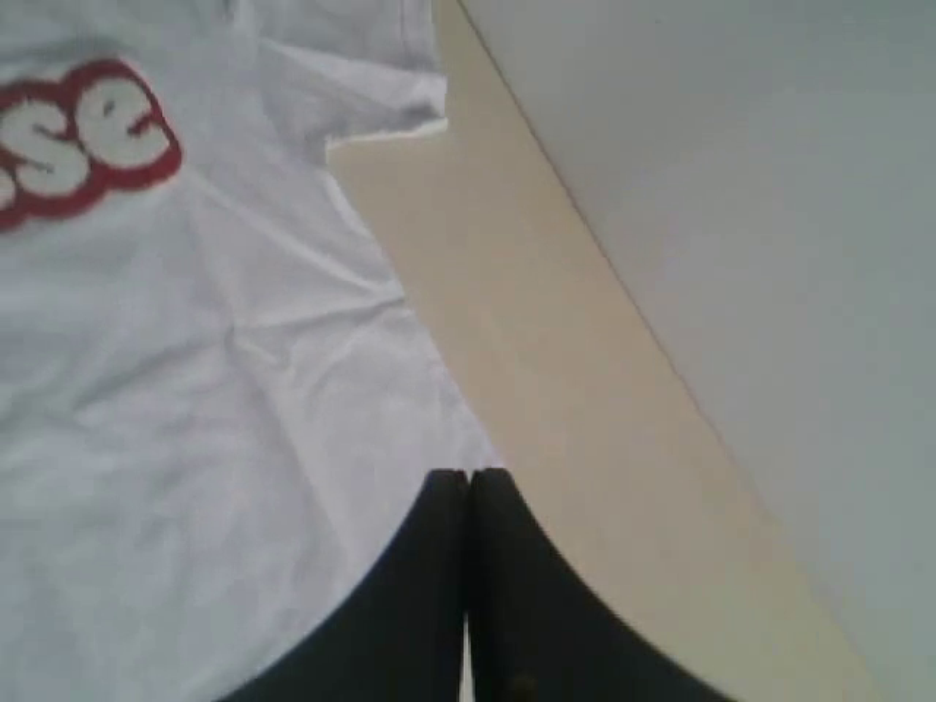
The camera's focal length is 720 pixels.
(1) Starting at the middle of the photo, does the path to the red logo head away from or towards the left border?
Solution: towards
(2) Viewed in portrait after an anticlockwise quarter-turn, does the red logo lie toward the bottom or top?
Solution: bottom
